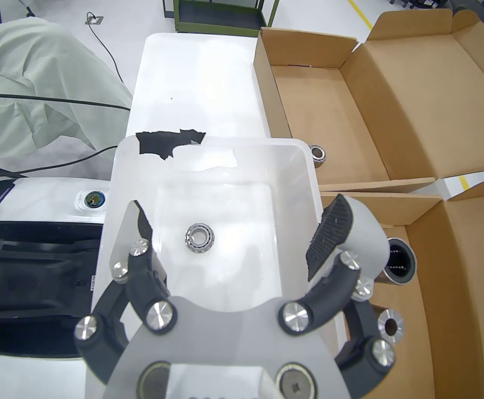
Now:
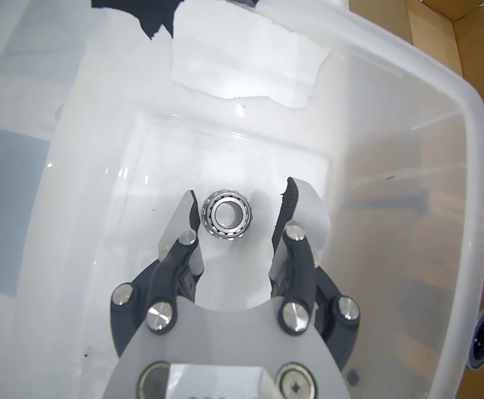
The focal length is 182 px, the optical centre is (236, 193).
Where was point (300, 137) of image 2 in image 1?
[244, 178]
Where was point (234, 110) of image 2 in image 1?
[206, 175]
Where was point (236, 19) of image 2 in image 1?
[195, 149]
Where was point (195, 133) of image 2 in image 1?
[188, 190]
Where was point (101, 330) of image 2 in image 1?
hidden
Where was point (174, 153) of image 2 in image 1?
[179, 203]
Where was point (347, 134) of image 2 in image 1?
[265, 171]
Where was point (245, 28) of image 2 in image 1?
[199, 150]
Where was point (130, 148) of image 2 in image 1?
[156, 206]
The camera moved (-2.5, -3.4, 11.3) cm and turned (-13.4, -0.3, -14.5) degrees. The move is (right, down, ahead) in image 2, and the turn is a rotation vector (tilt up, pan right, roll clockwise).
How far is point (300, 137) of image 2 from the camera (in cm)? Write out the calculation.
Same point in image 1: (244, 178)
Lens distortion: small
Without the rotation = (244, 178) rotated by (13.4, 0.3, 14.5) degrees = (255, 137)
Disparity in x = 255 - 300 = -45 px
Pixels from centre = 255 - 236 = 19 px
Depth = (focal length * move right - pixels from centre * move ahead) / disparity = (182 * (-2.5) - 19 * 11.3) / (-45) = (-455 - 214.7) / (-45) = -669.7 / (-45) = 14.9 cm
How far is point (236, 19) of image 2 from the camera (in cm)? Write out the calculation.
Same point in image 1: (195, 149)
Lens distortion: too large to triangulate
Estimated depth ~ 6.5 cm
